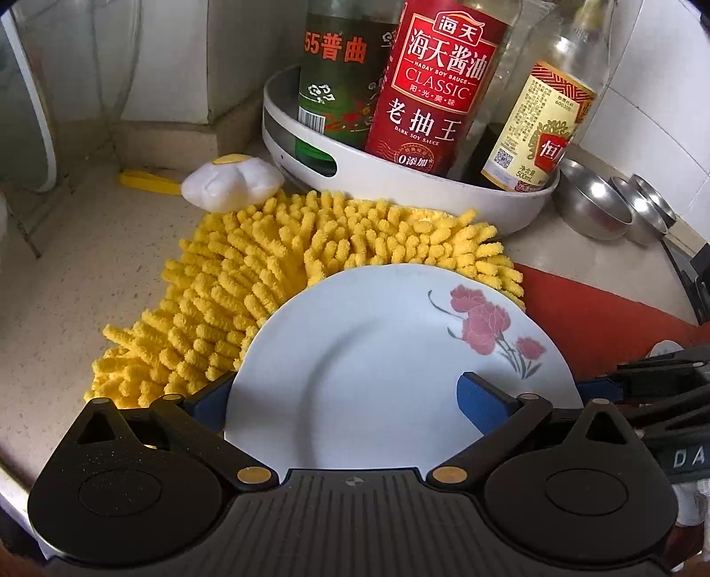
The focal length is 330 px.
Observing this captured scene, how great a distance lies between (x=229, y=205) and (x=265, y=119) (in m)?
0.111

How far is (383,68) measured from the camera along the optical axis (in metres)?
0.179

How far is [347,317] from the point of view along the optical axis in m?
0.156

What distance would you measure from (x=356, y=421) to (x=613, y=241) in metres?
0.411

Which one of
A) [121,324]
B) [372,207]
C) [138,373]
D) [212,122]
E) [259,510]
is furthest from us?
[212,122]

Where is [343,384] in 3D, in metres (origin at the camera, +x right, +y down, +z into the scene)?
(-0.005, 0.037, 0.144)

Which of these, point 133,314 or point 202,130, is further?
point 202,130

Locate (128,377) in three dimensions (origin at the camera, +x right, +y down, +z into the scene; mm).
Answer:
(-98, 33, 117)

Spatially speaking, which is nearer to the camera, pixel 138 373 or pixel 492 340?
pixel 138 373

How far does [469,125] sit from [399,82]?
0.052 metres

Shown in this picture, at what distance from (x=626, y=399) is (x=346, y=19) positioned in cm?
27.6

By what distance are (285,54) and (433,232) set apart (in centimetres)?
27.8

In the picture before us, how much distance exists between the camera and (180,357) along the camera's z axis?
13.6 cm

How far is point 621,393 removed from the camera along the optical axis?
13.4cm

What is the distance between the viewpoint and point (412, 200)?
20.7 centimetres

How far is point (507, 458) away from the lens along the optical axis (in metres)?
0.067

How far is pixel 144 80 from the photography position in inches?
7.45

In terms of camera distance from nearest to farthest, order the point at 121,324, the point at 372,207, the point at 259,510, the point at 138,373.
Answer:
the point at 259,510, the point at 138,373, the point at 121,324, the point at 372,207

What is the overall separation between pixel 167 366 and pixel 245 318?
4.5 centimetres

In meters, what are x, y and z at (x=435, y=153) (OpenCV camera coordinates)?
(0.050, -0.091, 0.185)

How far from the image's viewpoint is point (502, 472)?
0.059 metres

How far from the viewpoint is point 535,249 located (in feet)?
0.891

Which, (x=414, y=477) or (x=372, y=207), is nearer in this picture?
(x=414, y=477)
